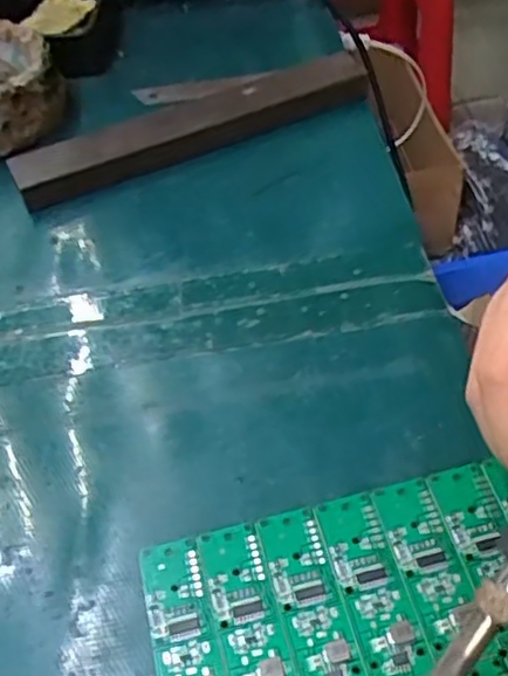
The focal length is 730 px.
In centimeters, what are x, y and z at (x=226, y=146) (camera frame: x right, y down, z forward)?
(-1.5, -10.6, 42.8)

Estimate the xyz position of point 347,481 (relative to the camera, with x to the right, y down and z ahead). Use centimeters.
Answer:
(3.6, 5.6, 27.7)

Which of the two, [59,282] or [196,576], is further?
[59,282]

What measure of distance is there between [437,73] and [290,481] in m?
1.371

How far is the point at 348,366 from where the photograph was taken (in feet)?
1.033

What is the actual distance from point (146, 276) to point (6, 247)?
3.05 inches

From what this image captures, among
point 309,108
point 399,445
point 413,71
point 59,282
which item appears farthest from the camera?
point 413,71

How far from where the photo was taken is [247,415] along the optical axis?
303 millimetres

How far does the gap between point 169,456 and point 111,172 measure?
18.5 centimetres

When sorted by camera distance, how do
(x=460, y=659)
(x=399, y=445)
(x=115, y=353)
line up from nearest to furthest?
1. (x=460, y=659)
2. (x=399, y=445)
3. (x=115, y=353)

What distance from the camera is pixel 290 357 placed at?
321 mm

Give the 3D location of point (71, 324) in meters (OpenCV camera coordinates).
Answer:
(-0.084, -0.005, 0.345)

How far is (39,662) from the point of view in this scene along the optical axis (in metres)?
0.240

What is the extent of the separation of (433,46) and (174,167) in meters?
1.197

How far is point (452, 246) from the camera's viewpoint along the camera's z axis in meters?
1.095

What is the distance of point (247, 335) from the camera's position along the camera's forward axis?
1.087 feet

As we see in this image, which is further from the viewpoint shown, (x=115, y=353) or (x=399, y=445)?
(x=115, y=353)

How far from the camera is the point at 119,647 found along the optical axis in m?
0.241

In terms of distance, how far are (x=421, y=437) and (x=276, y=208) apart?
0.159 m

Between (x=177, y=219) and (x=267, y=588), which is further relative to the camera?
(x=177, y=219)

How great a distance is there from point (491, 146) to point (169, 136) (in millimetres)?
806

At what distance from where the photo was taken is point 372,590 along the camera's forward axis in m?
0.234

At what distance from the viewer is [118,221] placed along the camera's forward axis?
39.2 cm
